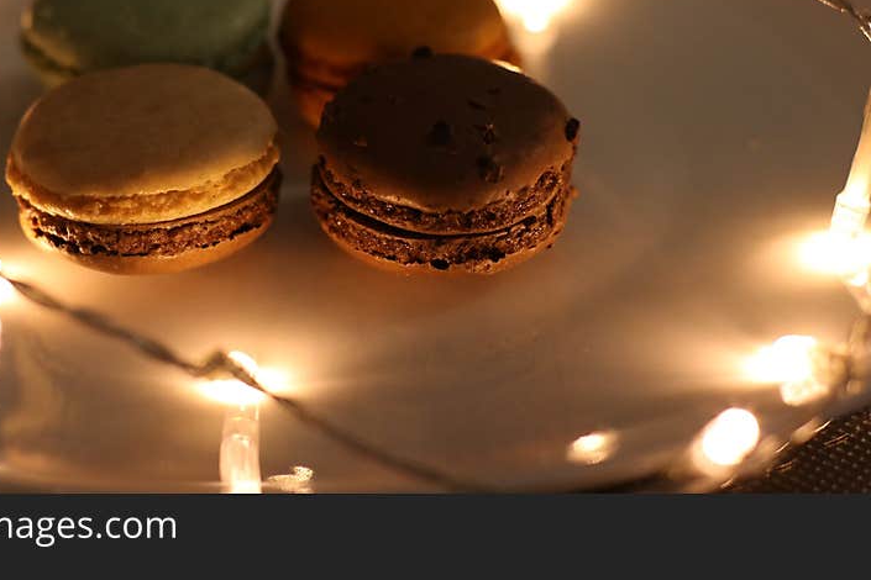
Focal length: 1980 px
- grip width for the macaron at (145,168): 1.7 inches
- lens-to-green macaron at (150,16) distance: 13.8 inches
